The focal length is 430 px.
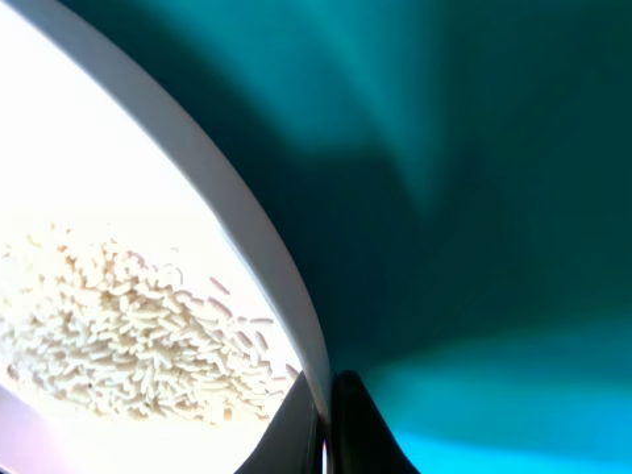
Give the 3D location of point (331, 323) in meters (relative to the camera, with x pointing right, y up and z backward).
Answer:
(0.004, -0.021, -0.102)

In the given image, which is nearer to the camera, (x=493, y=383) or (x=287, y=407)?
(x=287, y=407)

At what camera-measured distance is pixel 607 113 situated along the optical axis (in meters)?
0.060

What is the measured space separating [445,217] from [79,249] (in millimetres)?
90

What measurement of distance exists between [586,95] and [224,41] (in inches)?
2.23

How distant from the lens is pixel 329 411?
79 mm

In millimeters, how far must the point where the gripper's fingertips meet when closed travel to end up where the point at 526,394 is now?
46

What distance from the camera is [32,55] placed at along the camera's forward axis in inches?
3.30

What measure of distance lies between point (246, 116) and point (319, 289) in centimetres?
4.1

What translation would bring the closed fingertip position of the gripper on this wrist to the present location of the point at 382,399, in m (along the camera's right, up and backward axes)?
(0.016, -0.009, -0.018)

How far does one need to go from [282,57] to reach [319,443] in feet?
0.214

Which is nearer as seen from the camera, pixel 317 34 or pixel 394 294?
pixel 317 34

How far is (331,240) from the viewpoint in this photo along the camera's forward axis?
0.292ft

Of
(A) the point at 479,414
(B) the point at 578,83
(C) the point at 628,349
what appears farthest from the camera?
(A) the point at 479,414

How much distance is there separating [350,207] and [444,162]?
20 millimetres

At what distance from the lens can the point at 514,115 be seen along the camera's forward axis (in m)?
0.064

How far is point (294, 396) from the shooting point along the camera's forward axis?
0.078 meters

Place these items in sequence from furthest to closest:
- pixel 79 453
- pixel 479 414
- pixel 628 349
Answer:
pixel 79 453, pixel 479 414, pixel 628 349

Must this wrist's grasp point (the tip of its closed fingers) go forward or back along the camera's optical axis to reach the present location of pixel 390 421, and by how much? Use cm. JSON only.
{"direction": "forward", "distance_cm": 2.2}

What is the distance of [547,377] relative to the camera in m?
0.091

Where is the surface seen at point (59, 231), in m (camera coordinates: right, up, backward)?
(-0.064, 0.001, -0.109)

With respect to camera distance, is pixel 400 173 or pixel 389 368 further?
pixel 389 368

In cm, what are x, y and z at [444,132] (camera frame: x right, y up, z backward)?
(2.1, 1.7, -6.9)

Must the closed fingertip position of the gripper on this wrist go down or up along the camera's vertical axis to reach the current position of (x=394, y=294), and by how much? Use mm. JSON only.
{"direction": "up", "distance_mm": 22}

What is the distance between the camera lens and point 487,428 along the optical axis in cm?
10.7

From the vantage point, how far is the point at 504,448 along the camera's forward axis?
0.109 m
